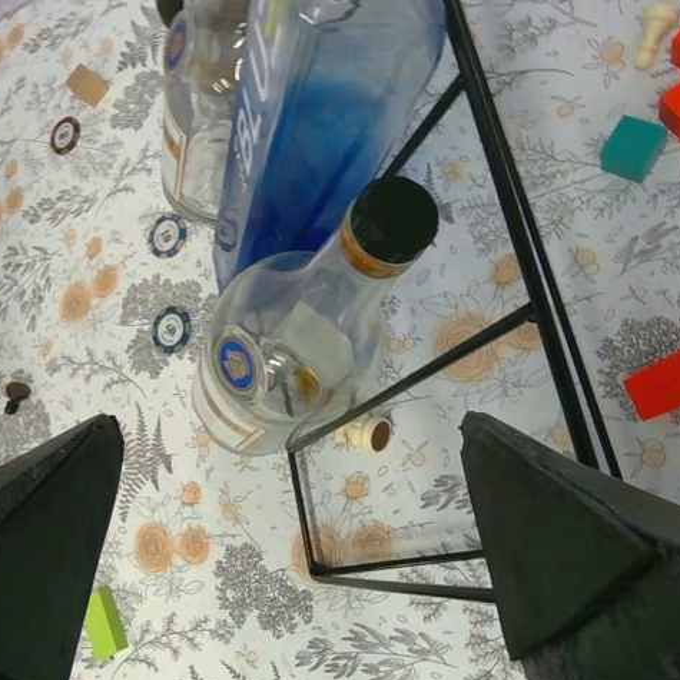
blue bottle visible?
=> yes
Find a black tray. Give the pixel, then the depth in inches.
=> I'd need a view that shows the black tray, and this one doesn't.
